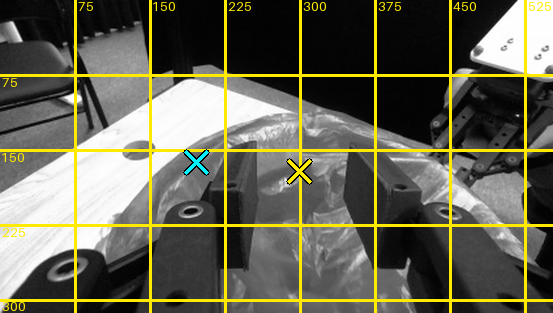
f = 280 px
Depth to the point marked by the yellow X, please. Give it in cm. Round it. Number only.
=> 19
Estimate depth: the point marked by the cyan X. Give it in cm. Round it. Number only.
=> 17
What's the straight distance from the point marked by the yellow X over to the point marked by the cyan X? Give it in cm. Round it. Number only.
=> 7
